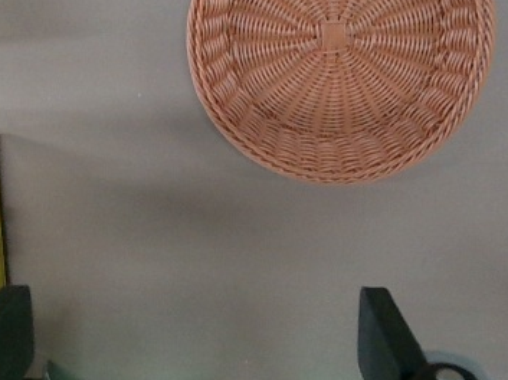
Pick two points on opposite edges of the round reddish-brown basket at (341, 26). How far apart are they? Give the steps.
Real span: about 28.8 cm
Edges: (187, 30), (492, 30)
Apparent span = 492 - 187 = 305 px
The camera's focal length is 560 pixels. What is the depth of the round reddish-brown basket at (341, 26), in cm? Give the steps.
Depth = focal length * real span / apparent span = 560 * 28.8 / 305 = 52.9 cm
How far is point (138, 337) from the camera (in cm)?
69.3
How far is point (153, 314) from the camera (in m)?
0.684
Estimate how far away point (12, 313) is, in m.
0.136
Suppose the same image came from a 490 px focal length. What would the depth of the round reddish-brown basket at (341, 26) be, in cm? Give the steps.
Depth = focal length * real span / apparent span = 490 * 28.8 / 305 = 46.3 cm
